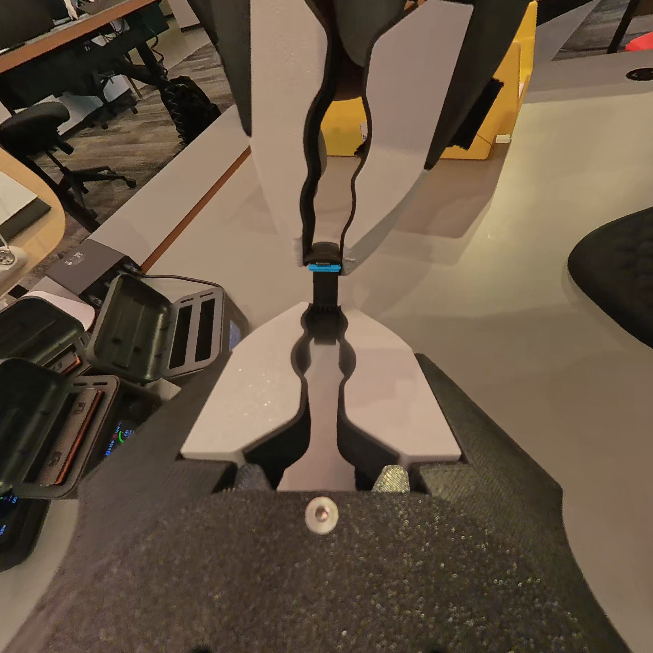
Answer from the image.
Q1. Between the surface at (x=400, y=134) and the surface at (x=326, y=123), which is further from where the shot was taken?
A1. the surface at (x=326, y=123)

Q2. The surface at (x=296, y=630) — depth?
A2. 3.7 centimeters

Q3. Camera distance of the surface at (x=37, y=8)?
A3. 124.0 centimeters

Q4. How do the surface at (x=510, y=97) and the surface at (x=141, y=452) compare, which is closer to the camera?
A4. the surface at (x=141, y=452)

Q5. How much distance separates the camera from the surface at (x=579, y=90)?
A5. 35.0 centimeters

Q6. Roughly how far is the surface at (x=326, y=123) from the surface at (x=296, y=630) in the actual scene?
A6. 44.5 centimeters

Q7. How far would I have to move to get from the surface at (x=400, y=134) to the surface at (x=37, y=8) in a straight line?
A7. 222.8 centimeters

